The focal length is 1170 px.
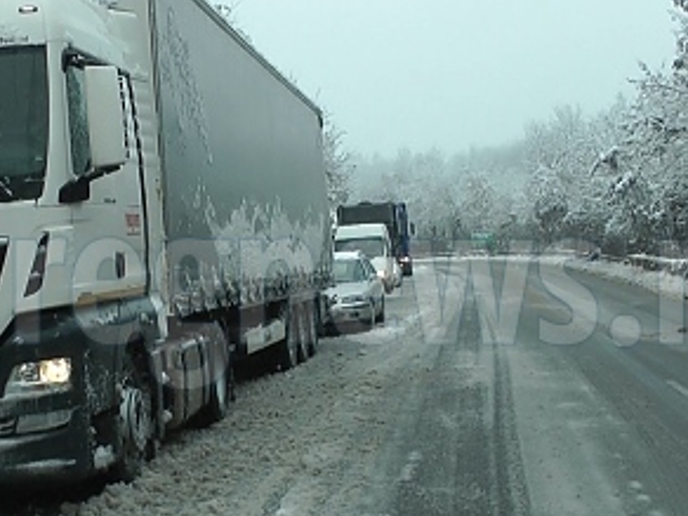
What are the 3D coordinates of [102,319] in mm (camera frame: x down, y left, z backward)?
(393, 1545, -7390)

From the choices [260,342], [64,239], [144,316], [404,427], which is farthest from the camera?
[260,342]

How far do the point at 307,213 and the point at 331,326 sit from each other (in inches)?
236

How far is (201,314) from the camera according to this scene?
10.5 meters

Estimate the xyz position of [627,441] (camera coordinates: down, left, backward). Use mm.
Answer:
(1474, -2265, -9713)

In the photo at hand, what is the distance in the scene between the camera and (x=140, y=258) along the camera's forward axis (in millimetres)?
8384

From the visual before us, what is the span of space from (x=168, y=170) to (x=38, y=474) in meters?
3.18

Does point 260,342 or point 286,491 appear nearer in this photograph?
point 286,491

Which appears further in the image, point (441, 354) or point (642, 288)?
point (642, 288)

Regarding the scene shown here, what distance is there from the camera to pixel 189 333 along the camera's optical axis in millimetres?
9955

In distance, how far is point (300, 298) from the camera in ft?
54.6

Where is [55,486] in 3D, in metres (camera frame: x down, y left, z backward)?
(1.51, 1.90, -7.59)

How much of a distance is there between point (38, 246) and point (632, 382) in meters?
8.72

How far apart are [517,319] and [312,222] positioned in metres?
7.98

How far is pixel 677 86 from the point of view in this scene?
91.1 ft

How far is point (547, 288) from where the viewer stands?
4010 cm

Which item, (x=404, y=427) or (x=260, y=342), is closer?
(x=404, y=427)

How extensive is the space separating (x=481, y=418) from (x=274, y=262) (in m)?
4.28

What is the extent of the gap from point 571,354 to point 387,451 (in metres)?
8.34

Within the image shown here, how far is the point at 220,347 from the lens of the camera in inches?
440

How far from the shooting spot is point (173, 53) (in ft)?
31.7

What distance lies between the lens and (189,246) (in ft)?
32.4

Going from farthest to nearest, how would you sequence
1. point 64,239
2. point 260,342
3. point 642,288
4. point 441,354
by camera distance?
point 642,288, point 441,354, point 260,342, point 64,239
